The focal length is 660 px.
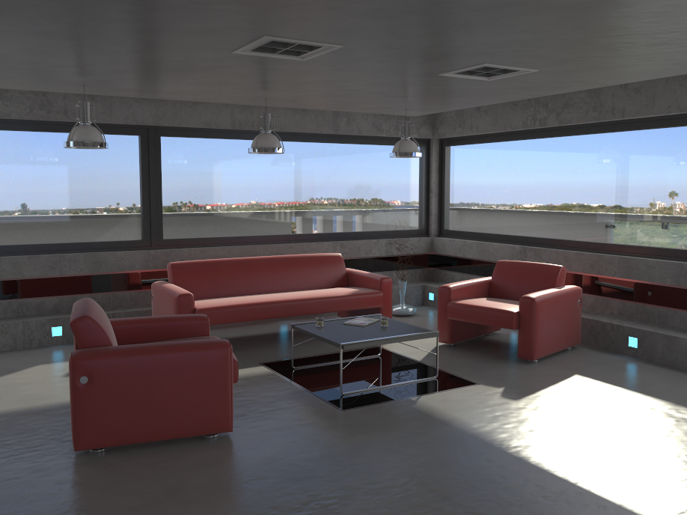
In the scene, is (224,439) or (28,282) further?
(28,282)

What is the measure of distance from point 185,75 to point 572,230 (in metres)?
5.00

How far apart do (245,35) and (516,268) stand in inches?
177

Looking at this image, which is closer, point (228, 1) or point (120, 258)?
point (228, 1)

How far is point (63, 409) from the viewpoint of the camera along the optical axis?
5.15 meters

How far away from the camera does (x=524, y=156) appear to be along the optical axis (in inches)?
342

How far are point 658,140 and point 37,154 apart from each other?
22.3 feet

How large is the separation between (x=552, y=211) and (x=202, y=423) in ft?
18.1

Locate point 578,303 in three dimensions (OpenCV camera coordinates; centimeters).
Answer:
(248, 49, 704)

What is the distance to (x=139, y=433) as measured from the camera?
4.34 m

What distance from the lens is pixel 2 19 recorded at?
366 cm

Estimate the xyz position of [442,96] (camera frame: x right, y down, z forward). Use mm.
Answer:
(1005, -1635, 6715)

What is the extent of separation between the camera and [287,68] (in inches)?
203

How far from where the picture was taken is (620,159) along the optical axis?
24.4 feet

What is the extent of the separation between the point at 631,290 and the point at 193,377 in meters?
4.99

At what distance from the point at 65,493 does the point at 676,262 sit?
592 cm

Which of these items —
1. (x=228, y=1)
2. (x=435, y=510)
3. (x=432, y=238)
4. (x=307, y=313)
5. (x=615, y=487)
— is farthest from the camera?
(x=432, y=238)

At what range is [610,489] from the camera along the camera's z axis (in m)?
3.81

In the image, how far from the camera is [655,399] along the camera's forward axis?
5.43 m

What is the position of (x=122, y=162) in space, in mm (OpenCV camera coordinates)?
(-2639, -1139, 7891)

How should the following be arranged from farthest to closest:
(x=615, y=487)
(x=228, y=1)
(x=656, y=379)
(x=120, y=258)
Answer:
(x=120, y=258), (x=656, y=379), (x=615, y=487), (x=228, y=1)

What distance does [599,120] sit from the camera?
7.44 meters

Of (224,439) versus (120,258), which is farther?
(120,258)
